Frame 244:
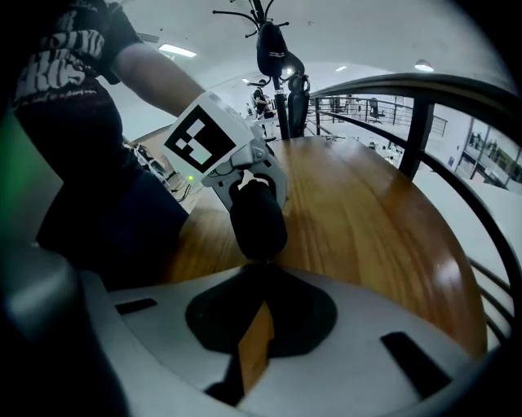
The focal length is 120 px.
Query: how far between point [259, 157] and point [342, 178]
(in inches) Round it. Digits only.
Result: 10
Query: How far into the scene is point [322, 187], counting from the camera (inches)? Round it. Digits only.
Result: 11
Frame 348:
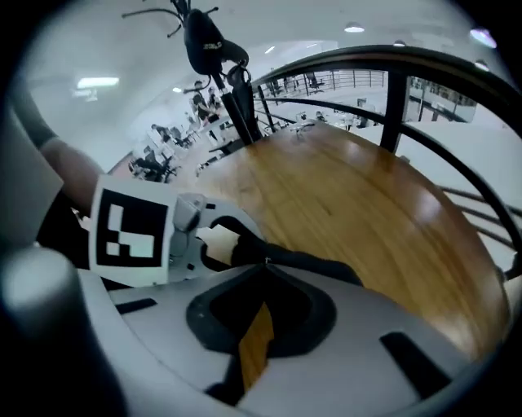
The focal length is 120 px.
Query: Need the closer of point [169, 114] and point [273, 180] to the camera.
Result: point [273, 180]
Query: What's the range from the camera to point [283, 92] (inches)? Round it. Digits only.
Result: 126
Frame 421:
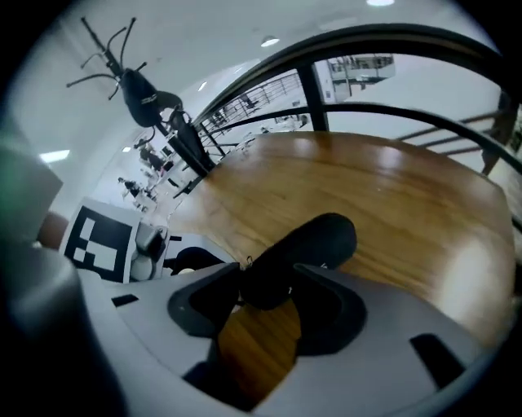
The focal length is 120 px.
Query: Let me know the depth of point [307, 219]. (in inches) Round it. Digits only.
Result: 8
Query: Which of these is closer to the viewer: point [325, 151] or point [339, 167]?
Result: point [339, 167]
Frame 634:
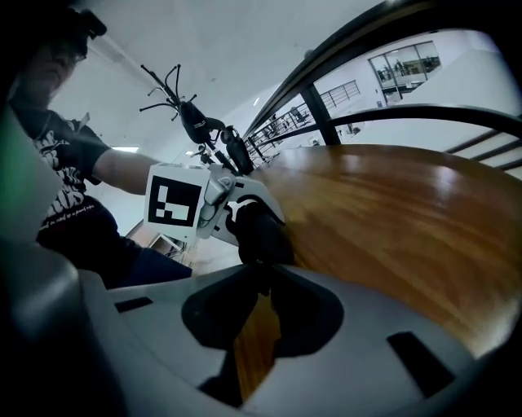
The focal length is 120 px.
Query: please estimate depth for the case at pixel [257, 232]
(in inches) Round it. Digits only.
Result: 6
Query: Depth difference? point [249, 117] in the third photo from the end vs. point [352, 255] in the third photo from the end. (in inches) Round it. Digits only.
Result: 33
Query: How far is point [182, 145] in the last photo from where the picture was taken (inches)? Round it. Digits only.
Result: 145
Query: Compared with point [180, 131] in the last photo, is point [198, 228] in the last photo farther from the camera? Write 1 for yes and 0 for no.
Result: 0
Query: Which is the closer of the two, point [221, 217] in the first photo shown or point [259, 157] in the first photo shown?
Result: point [259, 157] in the first photo shown
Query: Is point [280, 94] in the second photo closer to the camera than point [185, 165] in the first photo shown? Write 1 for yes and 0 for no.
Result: 0
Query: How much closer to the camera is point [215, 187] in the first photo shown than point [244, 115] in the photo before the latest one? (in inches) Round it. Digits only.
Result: 147
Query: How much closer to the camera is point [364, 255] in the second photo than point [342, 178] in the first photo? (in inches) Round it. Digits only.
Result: 5
